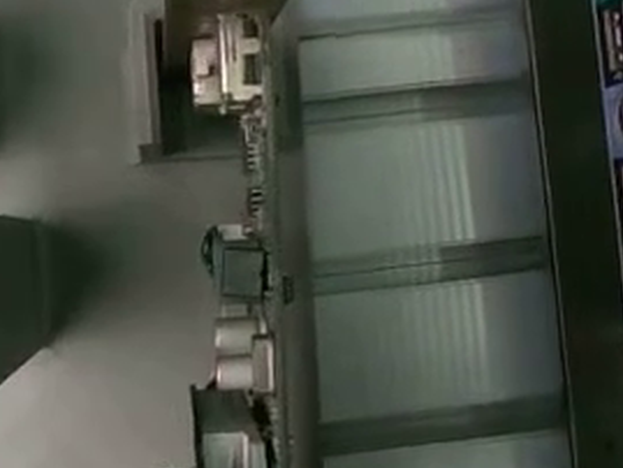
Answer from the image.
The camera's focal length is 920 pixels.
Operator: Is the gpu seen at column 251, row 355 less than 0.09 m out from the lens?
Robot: nope
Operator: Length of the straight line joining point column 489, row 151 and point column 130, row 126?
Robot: 0.086 m
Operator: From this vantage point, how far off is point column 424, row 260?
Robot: 0.225 m
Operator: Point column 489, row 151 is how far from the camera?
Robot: 0.227 m
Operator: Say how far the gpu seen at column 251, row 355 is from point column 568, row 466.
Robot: 0.115 m
